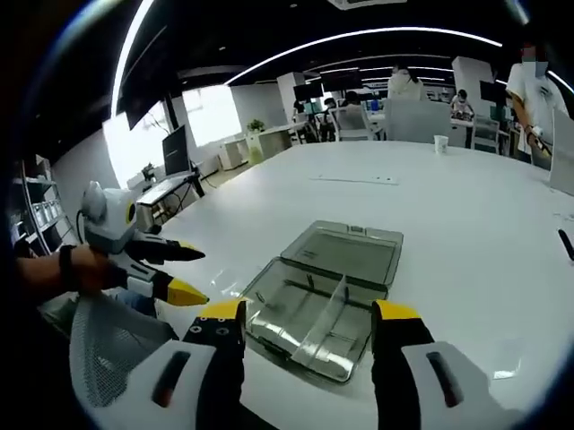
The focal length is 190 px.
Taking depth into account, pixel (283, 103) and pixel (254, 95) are 1.1 m apart.
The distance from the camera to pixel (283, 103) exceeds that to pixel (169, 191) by 4.9 m.
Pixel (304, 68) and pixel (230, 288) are 6.6 m apart.
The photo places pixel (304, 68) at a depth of 4.7 m.
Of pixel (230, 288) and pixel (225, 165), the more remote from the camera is pixel (225, 165).
